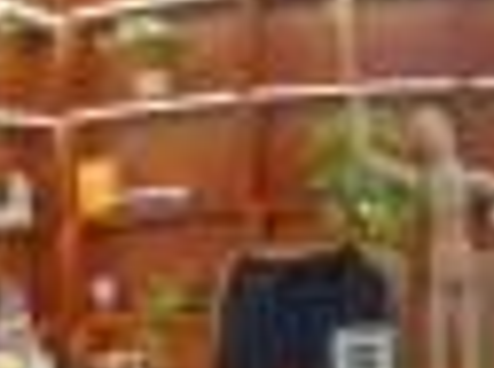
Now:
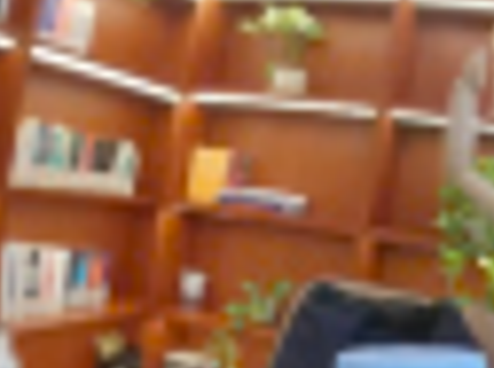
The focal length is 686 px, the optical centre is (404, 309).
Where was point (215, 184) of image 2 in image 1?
[104, 193]
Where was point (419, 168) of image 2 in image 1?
[285, 138]
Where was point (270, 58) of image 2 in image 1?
[132, 67]
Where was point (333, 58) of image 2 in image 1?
[189, 55]
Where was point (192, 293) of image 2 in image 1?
[104, 299]
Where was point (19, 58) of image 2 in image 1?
out of view
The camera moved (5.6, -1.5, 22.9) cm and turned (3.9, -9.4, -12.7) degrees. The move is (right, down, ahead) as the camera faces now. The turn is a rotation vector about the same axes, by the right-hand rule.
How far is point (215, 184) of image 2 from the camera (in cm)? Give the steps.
Same point in image 1: (104, 193)
Lens distortion: too large to triangulate
Depth ≈ 243.9 cm
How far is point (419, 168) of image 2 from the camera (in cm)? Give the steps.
Same point in image 1: (285, 138)
Lens distortion: too large to triangulate
Depth ≈ 237.3 cm
